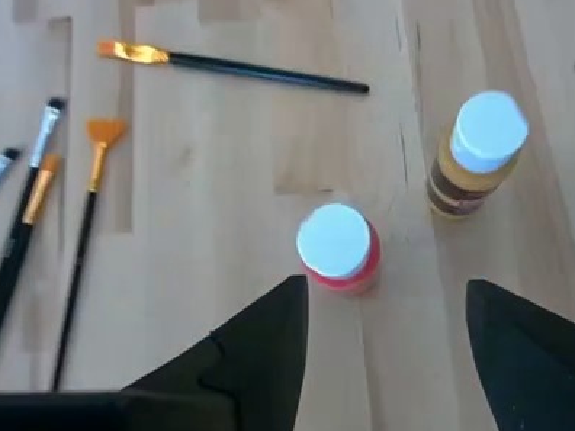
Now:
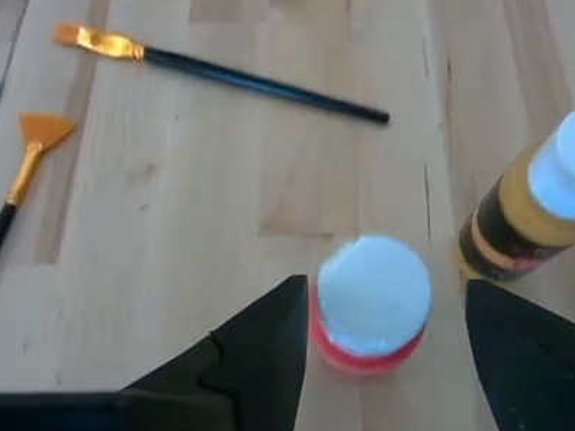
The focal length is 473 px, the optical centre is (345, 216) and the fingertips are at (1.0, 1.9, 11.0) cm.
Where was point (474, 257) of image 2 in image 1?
[435, 198]
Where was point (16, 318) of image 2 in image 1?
[112, 273]
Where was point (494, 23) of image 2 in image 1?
out of view
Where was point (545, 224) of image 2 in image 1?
[468, 177]
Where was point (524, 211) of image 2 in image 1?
[452, 169]
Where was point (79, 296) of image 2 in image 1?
[152, 254]
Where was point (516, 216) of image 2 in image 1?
[449, 173]
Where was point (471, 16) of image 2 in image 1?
out of view
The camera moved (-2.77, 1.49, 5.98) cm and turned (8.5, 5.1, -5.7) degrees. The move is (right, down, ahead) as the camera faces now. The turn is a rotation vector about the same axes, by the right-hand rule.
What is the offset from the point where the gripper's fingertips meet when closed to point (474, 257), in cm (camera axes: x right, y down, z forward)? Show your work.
Same point in image 1: (435, 198)
Lens distortion: small
Without the rotation = (435, 198) rotated by (-8.5, -5.1, 5.7) degrees = (390, 275)
Shift in x = 390 − 474 = -84 px
Pixels from centre = 390 − 345 = 45 px
Depth = (focal length × move right − pixels from centre × move ahead) ÷ shift = (473 × (-2.77) − 45 × 5.98) ÷ (-84) = (-1310.21 − 269.1) ÷ (-84) = -1579.31 ÷ (-84) = 18.8 cm
Right of the camera = (x − centre x) × depth ÷ focal length = (474 − 345) × 18.8 ÷ 473 = 5.1 cm
Down from the camera = (y − centre y) × depth ÷ focal length = (257 − 216) × 18.8 ÷ 473 = 1.6 cm
From the fingertips = (right, down, depth) − fingertips = (5.1, 1.6, 18.8) − (1.0, 1.9, 11.0) = (4.1, -0.3, 7.8) cm
Would the fingertips close on that exact spot? no
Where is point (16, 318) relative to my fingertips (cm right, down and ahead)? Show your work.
Same point in image 1: (112, 273)
Lens distortion: small
Without the rotation = (112, 273) rotated by (-8.5, -5.1, 5.7) degrees = (41, 323)
Shift in x = 41 − 16 = 25 px
Pixels from centre = 41 − 345 = -304 px
Depth = (focal length × move right − pixels from centre × move ahead) ÷ shift = (473 × (-2.77) − (-304) × 5.98) ÷ 25 = (-1310.21 − (-1817.92)) ÷ 25 = 507.71 ÷ 25 = 20.3 cm
Right of the camera ≈ -14.3 cm
Down from the camera ≈ 4.5 cm
From the fingertips = (right, down, depth) − fingertips = (-14.3, 4.5, 20.3) − (1.0, 1.9, 11.0) = (-15.3, 2.6, 9.3) cm
Would the fingertips close on that exact spot? no
